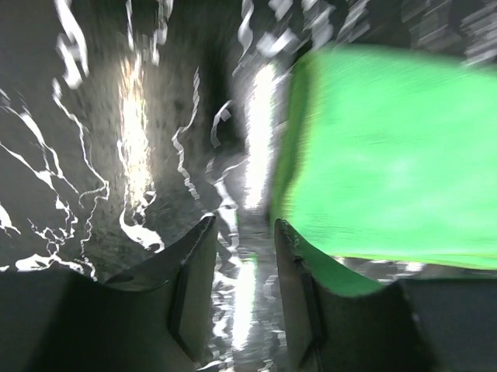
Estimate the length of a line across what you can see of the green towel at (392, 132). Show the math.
Physical size ≈ 15.1 cm
Endpoints: (382, 259), (400, 51)
Size in the image = √((400 - 382)² + (259 - 51)²) = 209 px
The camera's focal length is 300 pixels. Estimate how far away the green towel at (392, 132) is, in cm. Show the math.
Depth = focal length · physical size / size in the image = 300 · 15.1 / 209 = 21.7 cm
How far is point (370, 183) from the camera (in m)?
0.208
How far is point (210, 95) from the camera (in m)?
0.177
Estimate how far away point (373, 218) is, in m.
0.222
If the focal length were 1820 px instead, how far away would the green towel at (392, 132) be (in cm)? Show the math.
Depth = focal length · physical size / size in the image = 1820 · 15.1 / 209 = 131.5 cm
